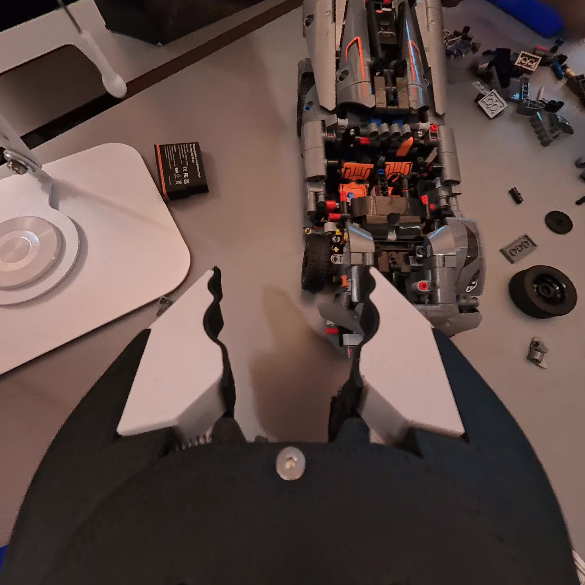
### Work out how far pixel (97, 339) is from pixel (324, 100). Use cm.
25.0 cm.

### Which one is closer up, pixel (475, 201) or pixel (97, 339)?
Pixel (97, 339).

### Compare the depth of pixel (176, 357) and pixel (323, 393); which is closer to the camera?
Pixel (176, 357).

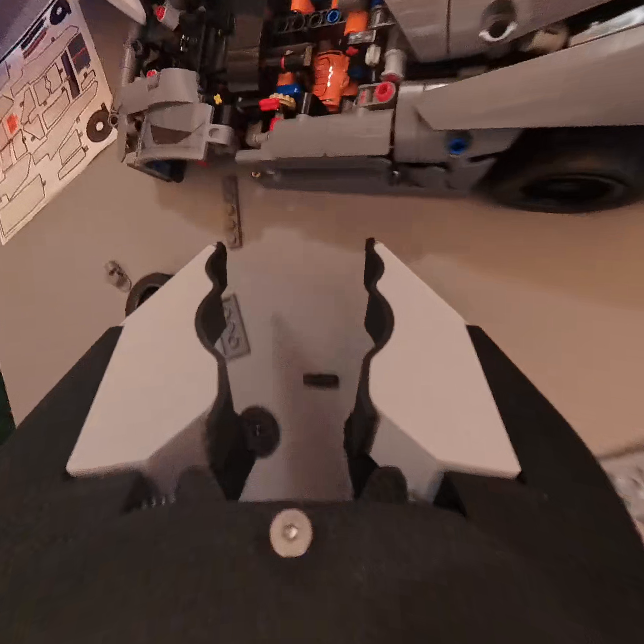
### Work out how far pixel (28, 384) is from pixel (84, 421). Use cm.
25.5 cm.

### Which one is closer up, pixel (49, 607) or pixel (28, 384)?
Pixel (49, 607).

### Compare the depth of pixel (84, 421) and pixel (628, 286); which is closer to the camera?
Pixel (84, 421).

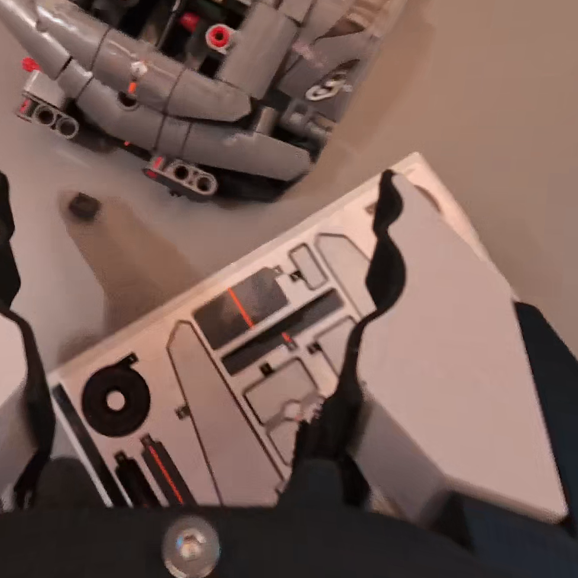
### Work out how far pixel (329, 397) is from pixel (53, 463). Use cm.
12.6 cm.

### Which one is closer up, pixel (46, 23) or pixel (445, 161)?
Pixel (46, 23).

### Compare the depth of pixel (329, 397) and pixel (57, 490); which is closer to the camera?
Pixel (57, 490).

